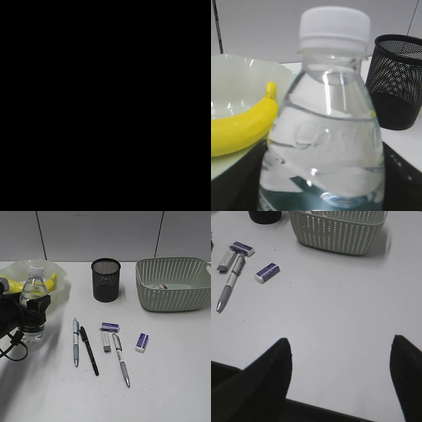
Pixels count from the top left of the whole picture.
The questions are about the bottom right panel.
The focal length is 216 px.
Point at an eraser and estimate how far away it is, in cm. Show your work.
Position in the image: (267, 273)
Endpoints: (257, 280), (277, 265)
Size in pixels = √((277 - 257)² + (280 - 265)²) = 25 px
Physical size ≈ 5.0 cm
Depth = focal length · physical size / size in pixels = 216 · 5.0 / 25 = 43.2 cm
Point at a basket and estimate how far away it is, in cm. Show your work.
Position in the image: (339, 231)
Endpoints: (294, 233), (378, 233)
Size in pixels = 378 - 294 = 84 px
Physical size ≈ 18.1 cm
Depth = focal length · physical size / size in pixels = 216 · 18.1 / 84 = 46.5 cm
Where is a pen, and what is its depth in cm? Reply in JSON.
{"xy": [230, 286], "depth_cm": 40.5}
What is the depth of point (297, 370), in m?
0.336
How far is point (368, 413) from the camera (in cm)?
31.2
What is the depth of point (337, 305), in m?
0.414
